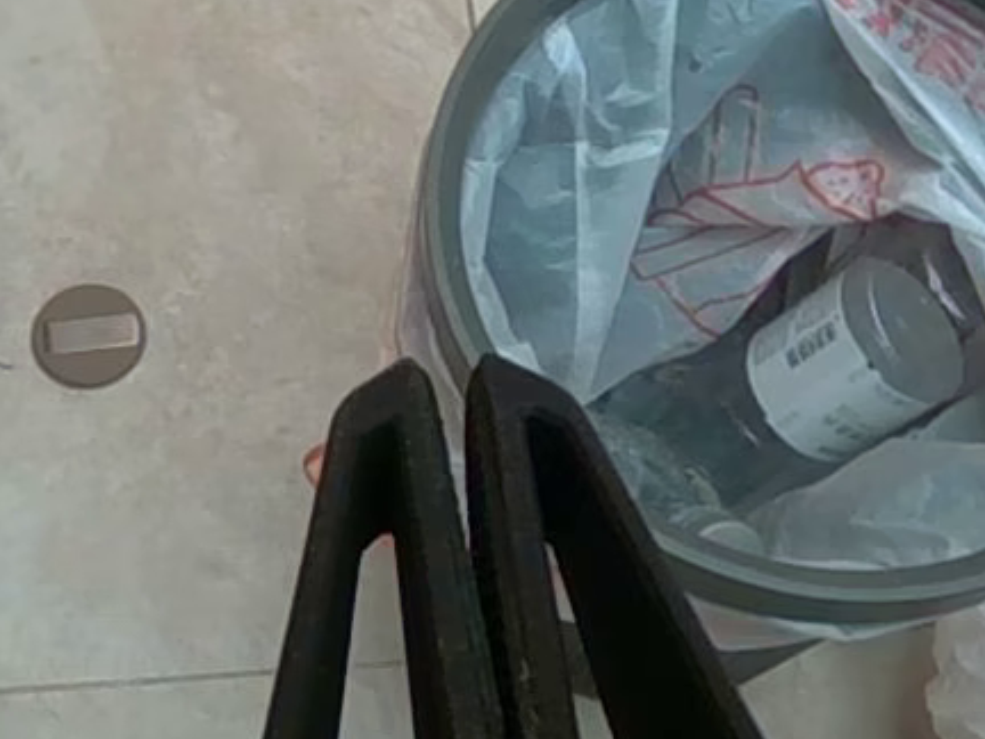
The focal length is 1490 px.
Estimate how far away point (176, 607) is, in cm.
71.4
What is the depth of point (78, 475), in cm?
73.4
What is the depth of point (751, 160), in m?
0.567
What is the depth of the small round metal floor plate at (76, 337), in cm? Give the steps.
Physical span ≈ 5.9 cm
Edge pixels: (30, 337), (147, 337)
Apparent span = 147 - 30 = 117 px
Depth = focal length · physical span / apparent span = 1490 · 5.9 / 117 = 75.1 cm
